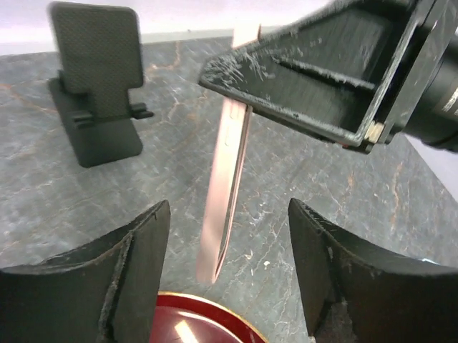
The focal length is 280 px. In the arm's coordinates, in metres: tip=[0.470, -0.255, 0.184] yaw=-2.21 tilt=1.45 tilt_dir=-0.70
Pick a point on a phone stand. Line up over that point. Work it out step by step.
Phone stand: at (97, 41)
Where the gripper would land: (230, 207)
Gap right in the image ~ -0.100 m
Gap up in the image ~ 0.153 m
Image right, in the arm's axes = (cos(yaw), sin(yaw)) = (cos(-2.21), sin(-2.21)) = (-0.597, -0.803)
Image up, in the arm's axes = (-sin(yaw), cos(yaw)) = (0.803, -0.597)
Move = gap right * image right + gap up * image up = -0.100 * (-0.597, -0.803) + 0.153 * (0.803, -0.597) = (0.183, -0.011) m
Goal = tip + move = (0.470, -0.255) + (0.183, -0.011) = (0.653, -0.266) m
Distance to move = sqrt(0.183**2 + (-0.011)**2) = 0.183 m
Lined up before moving (within 0.02 m)? 0.183 >= 0.02, so no
